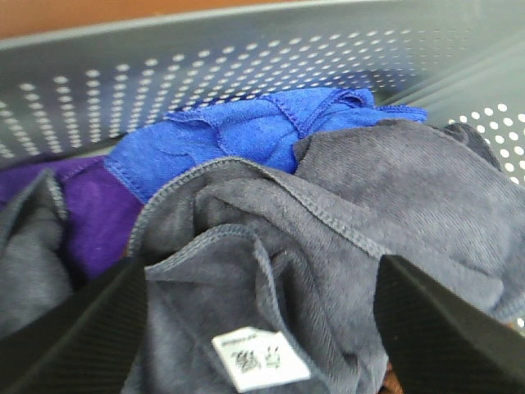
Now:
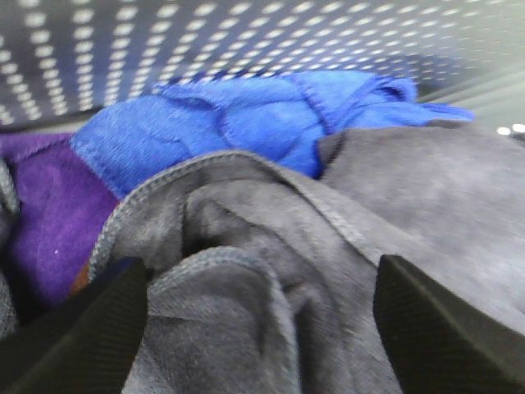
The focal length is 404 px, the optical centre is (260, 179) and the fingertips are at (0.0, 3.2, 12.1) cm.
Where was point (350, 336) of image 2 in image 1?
[322, 284]
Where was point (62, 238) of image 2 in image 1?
[102, 238]
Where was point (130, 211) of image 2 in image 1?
[154, 210]
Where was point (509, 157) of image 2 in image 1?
[436, 143]
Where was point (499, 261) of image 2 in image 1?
[430, 221]
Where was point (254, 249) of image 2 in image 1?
[249, 231]
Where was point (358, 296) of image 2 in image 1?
[326, 254]
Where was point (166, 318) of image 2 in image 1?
[187, 283]
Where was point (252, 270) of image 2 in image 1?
[245, 238]
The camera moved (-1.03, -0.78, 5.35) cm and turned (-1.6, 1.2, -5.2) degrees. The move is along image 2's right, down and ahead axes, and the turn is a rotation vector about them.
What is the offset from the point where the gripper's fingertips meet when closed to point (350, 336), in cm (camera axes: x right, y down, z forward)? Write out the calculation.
Same point in image 1: (322, 284)
Lens distortion: small
With the camera's turn undone = (322, 284) rotated by (1.6, -1.2, 5.2) degrees = (304, 277)
Disparity in y = 277 - 336 = -59 px
Pixels from centre = 277 - 179 = 98 px
Depth = (focal length × move down - pixels from centre × move ahead) / disparity = (404 × (-0.78) - 98 × 5.35) / (-59) = (-315.12 - 524.3) / (-59) = -839.42 / (-59) = 14.2 cm
Right of the camera = (x - centre x) × depth / focal length = (350 - 260) × 14.2 / 404 = 3.2 cm
Down from the camera = (y - centre y) × depth / focal length = (336 - 179) × 14.2 / 404 = 5.5 cm
From the fingertips = (right, down, depth) - fingertips = (3.2, 5.5, 14.2) - (0.0, 3.2, 12.1) = (3.2, 2.3, 2.1) cm
If I closed now, would that point be between the fingertips? no
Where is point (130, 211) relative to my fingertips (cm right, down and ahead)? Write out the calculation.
Same point in image 1: (154, 210)
Lens distortion: small
With the camera's turn undone = (154, 210) rotated by (1.6, -1.2, 5.2) degrees = (143, 189)
Disparity in y = 189 - 211 = -22 px
Pixels from centre = 189 - 179 = 10 px
Depth = (focal length × move down - pixels from centre × move ahead) / disparity = (404 × (-0.78) - 10 × 5.35) / (-22) = (-315.12 - 53.5) / (-22) = -368.62 / (-22) = 16.8 cm
Right of the camera = (x - centre x) × depth / focal length = (130 - 260) × 16.8 / 404 = -5.4 cm
Down from the camera = (y - centre y) × depth / focal length = (211 - 179) × 16.8 / 404 = 1.3 cm
From the fingertips = (right, down, depth) - fingertips = (-5.4, 1.3, 16.8) - (0.0, 3.2, 12.1) = (-5.4, -1.9, 4.7) cm
If I closed now, would that point be between the fingertips? no
